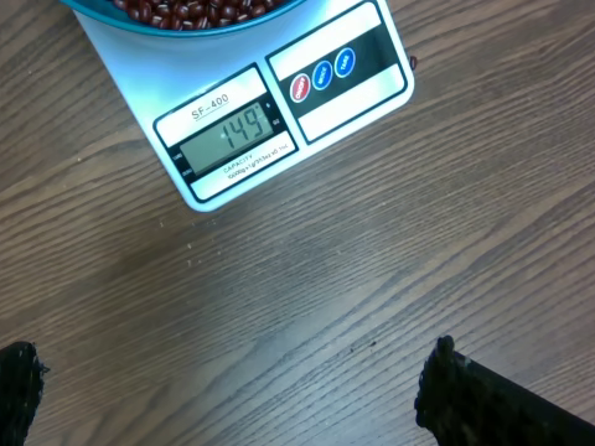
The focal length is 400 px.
**Question:** Move the jaws to point at the bowl at pixel (117,20): how far each way? Roughly is fine.
**Answer:** left 5 centimeters and up 8 centimeters

**Question:** Would the hand remain short of the scale at pixel (246,98) following a 13 centimeters forward move along its axis? (Y/N)
**Answer:** Y

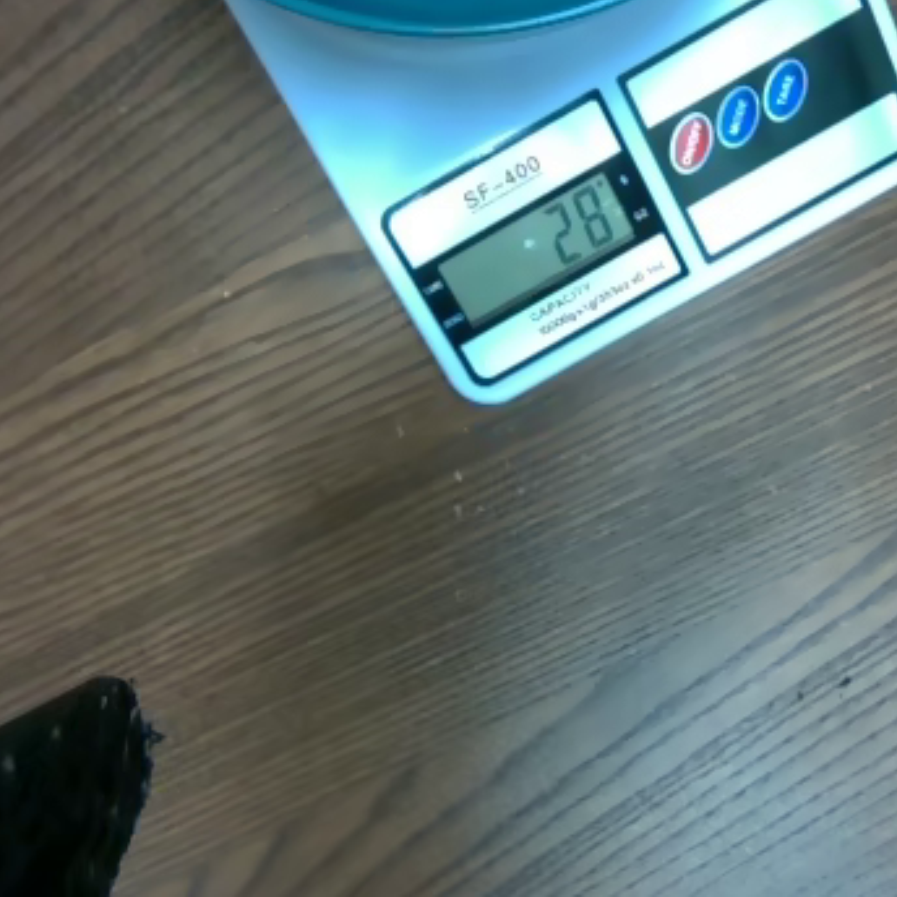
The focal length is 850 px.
**Question:** Move the jaws to point at the scale at pixel (577,162): how far each way? Roughly is fine.
**Answer:** right 0 centimeters and up 4 centimeters

**Question:** Would the hand remain short of the scale at pixel (577,162) following a 40 centimeters forward move along its axis? (Y/N)
**Answer:** N

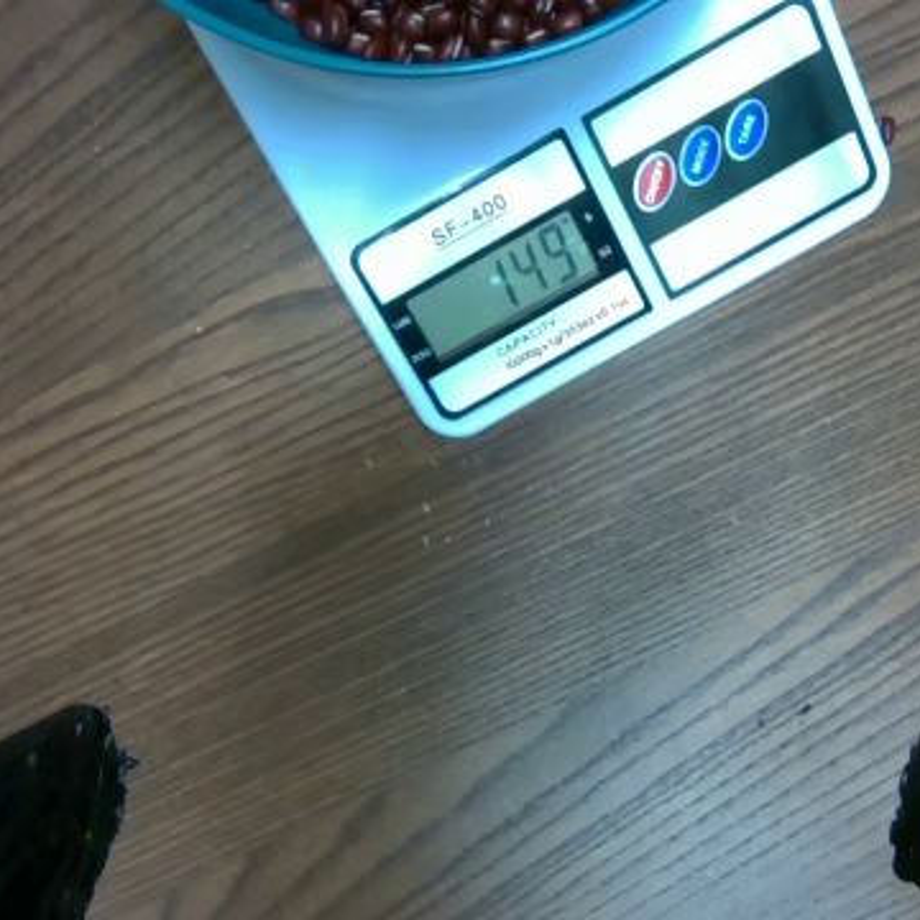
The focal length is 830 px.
**Question:** Move the jaws to point at the scale at pixel (543,203): how far each way? Roughly is fine.
**Answer:** right 0 centimeters and up 4 centimeters

**Question:** Would the hand remain short of the scale at pixel (543,203) following a 40 centimeters forward move along its axis? (Y/N)
**Answer:** N

